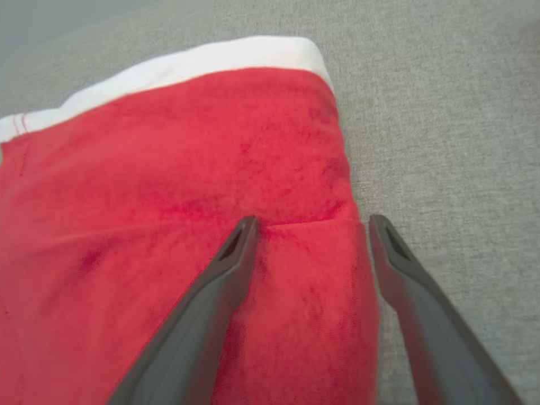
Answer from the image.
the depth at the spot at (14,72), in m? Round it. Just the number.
0.29
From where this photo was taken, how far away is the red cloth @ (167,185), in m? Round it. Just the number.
0.11
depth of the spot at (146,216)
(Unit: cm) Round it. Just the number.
11
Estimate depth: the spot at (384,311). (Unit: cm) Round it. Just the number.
10
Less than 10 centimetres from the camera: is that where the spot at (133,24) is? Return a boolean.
False
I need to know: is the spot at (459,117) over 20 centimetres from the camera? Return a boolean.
False
